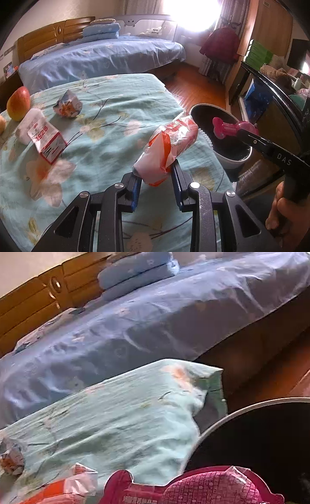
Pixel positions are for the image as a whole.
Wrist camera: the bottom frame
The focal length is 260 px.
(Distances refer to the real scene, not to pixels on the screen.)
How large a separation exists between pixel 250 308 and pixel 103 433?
2.708 feet

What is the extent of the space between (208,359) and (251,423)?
62.5 centimetres

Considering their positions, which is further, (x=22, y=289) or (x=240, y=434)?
(x=22, y=289)

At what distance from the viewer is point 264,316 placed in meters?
0.98

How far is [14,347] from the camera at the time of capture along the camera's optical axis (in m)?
2.22

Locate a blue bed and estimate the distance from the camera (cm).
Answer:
[163, 319], 74.5 cm

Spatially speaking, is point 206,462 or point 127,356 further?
point 127,356

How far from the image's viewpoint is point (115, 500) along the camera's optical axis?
13.5cm

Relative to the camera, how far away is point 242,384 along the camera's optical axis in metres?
1.03

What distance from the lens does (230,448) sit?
254 mm

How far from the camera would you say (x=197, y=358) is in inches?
32.85

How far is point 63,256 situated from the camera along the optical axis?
7.968ft

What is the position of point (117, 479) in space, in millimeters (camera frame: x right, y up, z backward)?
(-23, -57, -142)

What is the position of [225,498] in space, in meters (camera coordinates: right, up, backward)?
(0.028, -0.048, -0.094)

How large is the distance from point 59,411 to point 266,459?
0.33 m

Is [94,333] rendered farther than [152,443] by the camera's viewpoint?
Yes

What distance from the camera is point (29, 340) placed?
6.558ft

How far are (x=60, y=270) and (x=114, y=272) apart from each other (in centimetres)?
106.2
